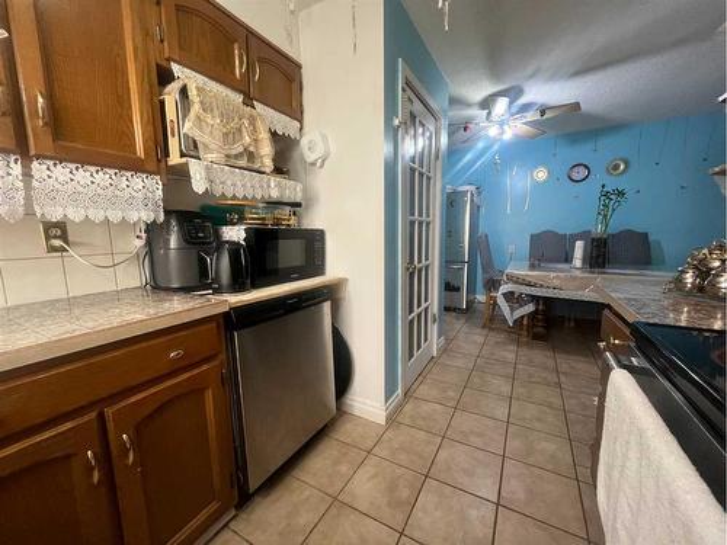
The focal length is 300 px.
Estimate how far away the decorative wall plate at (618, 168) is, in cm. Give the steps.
Edge pixels: (606, 167), (628, 166)
Real size ≈ 27.5 cm
Size in pixels = sqrt((628 - 606)^2 + (167 - 166)^2) = 22 px
Distance from the camera = focal length * real size / size in pixels = 300 * 27.5 / 22 = 375.0 cm
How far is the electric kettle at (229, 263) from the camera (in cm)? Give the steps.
Edge pixels: (231, 240), (231, 293)
Real size ≈ 20.5 cm
Size in pixels = 293 - 240 = 53 px
Distance from the camera = focal length * real size / size in pixels = 300 * 20.5 / 53 = 116.0 cm
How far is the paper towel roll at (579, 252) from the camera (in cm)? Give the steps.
Edge pixels: (579, 239), (577, 268)
Real size ≈ 28.1 cm
Size in pixels = sqrt((579 - 577)^2 + (268 - 239)^2) = 29 px
Distance from the camera = focal length * real size / size in pixels = 300 * 28.1 / 29 = 290.7 cm
